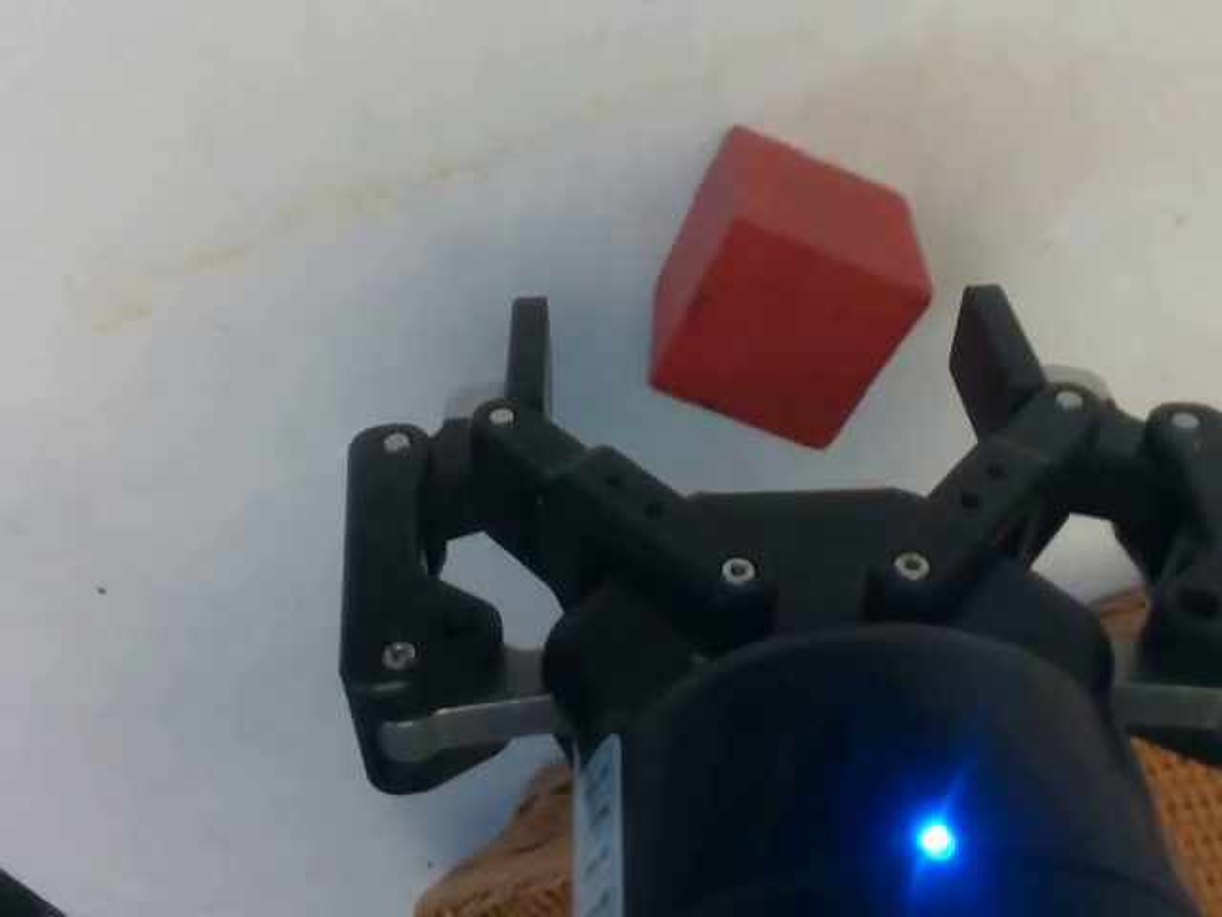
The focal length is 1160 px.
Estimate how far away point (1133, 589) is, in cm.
36.9
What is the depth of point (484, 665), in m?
0.149
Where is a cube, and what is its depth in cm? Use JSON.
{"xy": [791, 295], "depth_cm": 24.7}
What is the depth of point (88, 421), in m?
0.352
